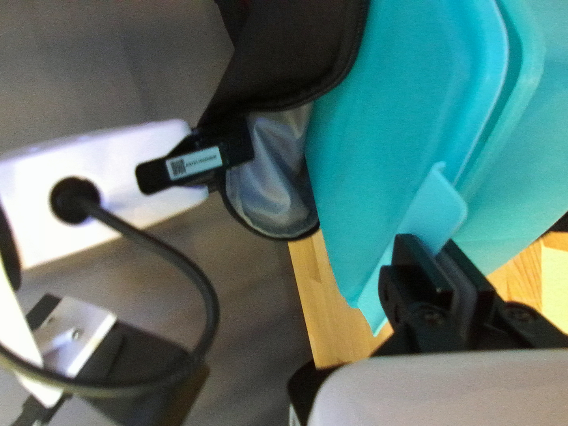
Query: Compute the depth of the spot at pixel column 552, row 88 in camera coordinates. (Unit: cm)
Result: About 12.7 cm
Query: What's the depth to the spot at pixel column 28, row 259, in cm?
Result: About 17.9 cm
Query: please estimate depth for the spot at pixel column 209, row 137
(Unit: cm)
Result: About 22.7 cm
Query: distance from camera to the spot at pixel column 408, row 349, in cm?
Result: About 8.1 cm
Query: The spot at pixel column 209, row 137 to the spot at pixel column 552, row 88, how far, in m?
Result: About 0.156 m
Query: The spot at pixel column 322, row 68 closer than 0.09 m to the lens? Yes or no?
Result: No
